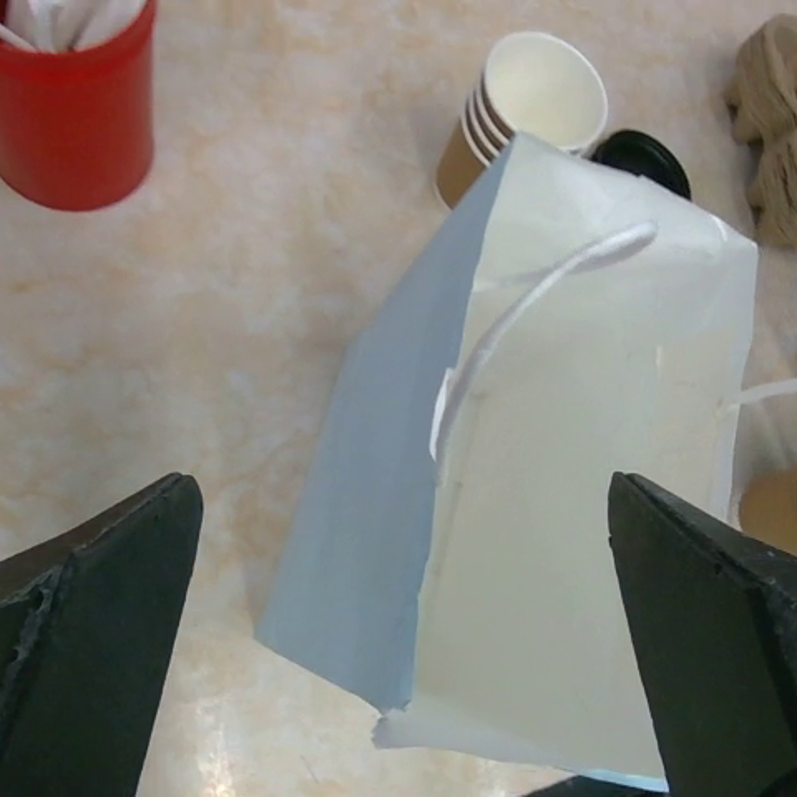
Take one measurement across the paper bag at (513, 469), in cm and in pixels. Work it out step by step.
Physical size ≈ 21.4 cm
Opposite edges: (451, 747), (584, 161)
Apparent size = √((584 - 451)² + (747 - 161)²) = 601 px
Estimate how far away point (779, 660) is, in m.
0.082
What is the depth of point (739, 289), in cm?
29.1
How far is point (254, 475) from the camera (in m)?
0.474
